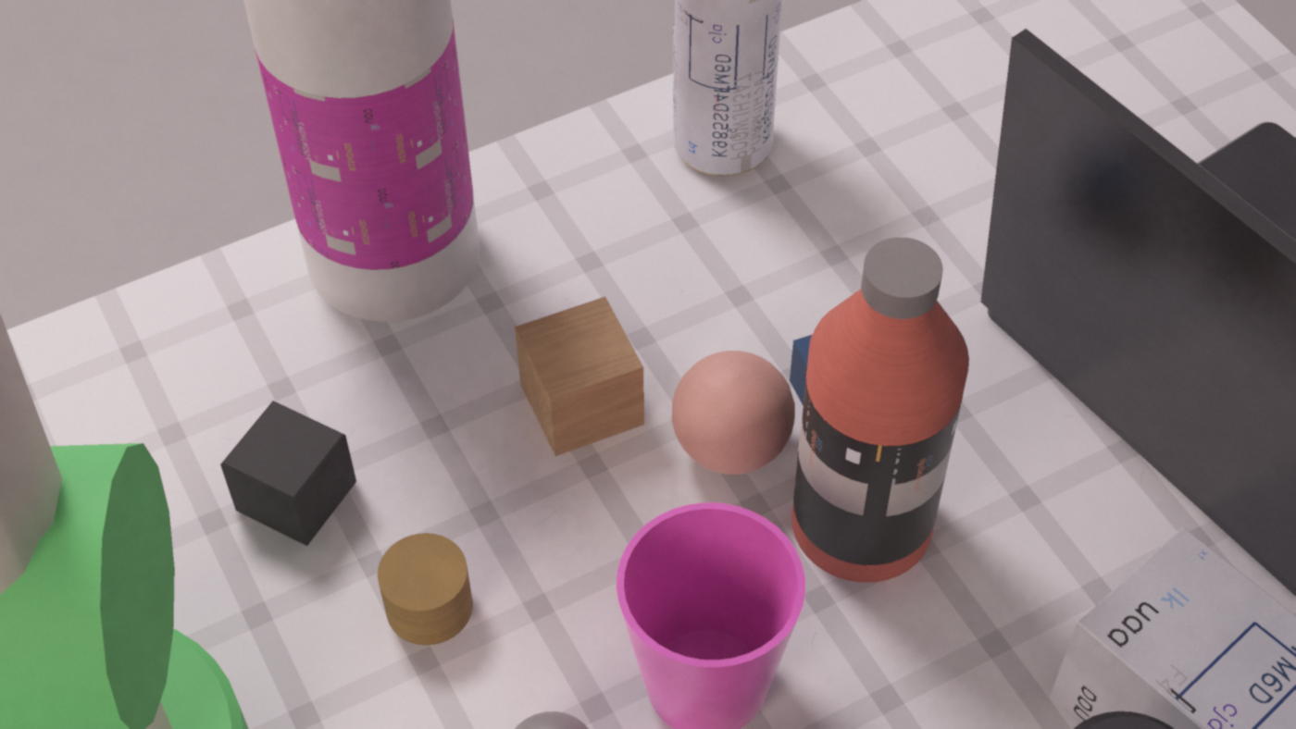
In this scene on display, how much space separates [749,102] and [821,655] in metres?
0.288

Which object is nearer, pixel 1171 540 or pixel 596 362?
pixel 1171 540

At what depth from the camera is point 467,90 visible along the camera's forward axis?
7.574ft

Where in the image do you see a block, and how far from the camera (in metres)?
(580,376), 0.846 metres

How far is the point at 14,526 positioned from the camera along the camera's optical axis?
1.914ft

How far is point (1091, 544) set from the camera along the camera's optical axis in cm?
84.4

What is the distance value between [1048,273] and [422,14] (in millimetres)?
302

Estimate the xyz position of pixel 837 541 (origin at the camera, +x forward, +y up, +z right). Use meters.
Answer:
(0.812, -0.077, 0.082)

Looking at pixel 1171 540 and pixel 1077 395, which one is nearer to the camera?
pixel 1171 540

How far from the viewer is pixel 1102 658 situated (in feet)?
2.445

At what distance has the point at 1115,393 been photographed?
0.856 meters

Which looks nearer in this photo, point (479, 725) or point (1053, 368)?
point (479, 725)

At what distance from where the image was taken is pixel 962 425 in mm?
884

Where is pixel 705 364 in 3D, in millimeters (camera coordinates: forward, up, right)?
(841, 0, 26)

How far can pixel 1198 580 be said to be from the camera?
0.756 m

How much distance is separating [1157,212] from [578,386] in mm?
264

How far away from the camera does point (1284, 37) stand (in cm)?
235.8

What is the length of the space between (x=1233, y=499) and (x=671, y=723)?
26.7 centimetres

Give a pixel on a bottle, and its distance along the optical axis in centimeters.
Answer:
(878, 418), 73.2 centimeters
